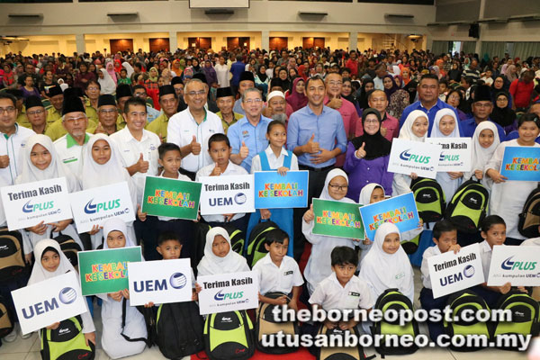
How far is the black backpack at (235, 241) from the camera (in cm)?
438.3
